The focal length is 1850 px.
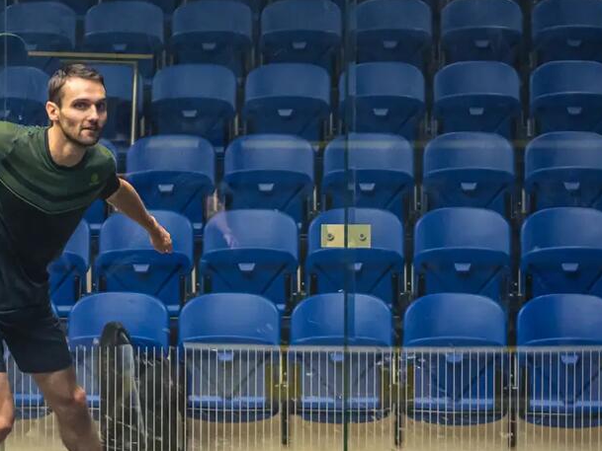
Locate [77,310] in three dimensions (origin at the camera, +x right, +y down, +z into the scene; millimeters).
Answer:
(-736, 280, 6080)

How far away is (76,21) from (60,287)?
0.89 meters

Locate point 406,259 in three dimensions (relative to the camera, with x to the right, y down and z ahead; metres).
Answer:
(0.34, 0.11, 5.96)

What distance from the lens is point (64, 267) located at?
6.09 metres

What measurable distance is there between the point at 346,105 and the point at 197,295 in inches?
31.0

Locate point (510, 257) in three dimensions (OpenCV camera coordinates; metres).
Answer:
(0.67, 0.10, 5.97)

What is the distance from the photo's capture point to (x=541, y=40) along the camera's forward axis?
6.01 m

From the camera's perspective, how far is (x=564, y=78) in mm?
5999

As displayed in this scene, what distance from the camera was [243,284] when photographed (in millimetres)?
5971

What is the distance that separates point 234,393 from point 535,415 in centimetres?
96

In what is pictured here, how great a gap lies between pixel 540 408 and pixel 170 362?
1191 millimetres

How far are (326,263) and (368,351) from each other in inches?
12.4

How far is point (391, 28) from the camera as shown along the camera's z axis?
6.06 metres

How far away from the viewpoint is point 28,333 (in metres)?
5.06

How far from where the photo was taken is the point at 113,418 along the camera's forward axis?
19.7 feet

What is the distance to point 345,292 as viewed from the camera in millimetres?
5940

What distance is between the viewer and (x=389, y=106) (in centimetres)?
603

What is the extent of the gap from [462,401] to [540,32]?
1218 millimetres
